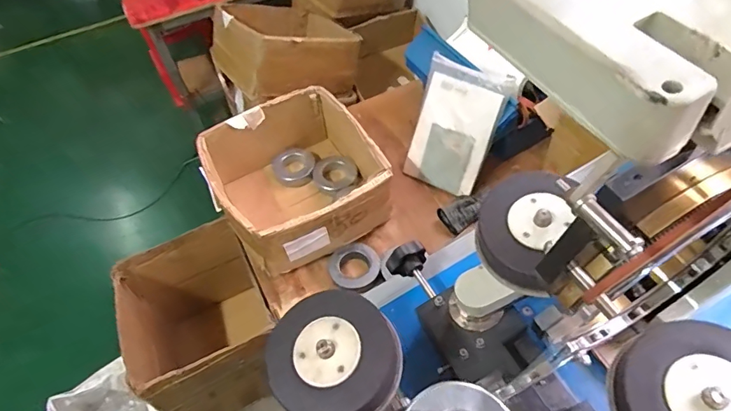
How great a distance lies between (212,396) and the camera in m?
0.998

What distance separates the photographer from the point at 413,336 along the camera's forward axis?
2.187 ft

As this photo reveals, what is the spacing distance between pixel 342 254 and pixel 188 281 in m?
0.457

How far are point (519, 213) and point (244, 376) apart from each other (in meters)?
0.771

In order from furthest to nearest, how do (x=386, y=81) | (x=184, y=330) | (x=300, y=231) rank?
(x=386, y=81) → (x=184, y=330) → (x=300, y=231)

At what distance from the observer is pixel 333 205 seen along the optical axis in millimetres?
869

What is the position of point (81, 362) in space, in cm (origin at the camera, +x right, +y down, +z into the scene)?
(-106.9, 59.3, 171.4)

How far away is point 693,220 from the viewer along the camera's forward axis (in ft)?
1.144

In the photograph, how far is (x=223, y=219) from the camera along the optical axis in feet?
3.471

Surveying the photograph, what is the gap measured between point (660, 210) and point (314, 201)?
800 millimetres

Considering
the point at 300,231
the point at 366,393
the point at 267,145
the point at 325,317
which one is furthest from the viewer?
the point at 267,145

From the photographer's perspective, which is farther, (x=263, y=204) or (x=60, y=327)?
(x=60, y=327)

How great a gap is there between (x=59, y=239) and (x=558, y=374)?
2019mm

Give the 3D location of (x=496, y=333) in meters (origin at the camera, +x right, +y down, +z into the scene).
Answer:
(0.173, 0.170, 0.603)

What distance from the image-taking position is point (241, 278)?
1251mm

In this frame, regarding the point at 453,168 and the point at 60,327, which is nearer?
the point at 453,168

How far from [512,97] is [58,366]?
71.57 inches

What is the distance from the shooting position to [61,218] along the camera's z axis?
78.50 inches

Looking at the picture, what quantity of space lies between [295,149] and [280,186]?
11.7 centimetres

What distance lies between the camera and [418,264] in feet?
2.233

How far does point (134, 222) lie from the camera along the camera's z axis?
1920 mm

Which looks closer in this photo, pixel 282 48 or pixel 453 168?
pixel 453 168

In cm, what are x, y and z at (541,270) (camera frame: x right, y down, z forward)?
(15.0, 5.5, 38.9)
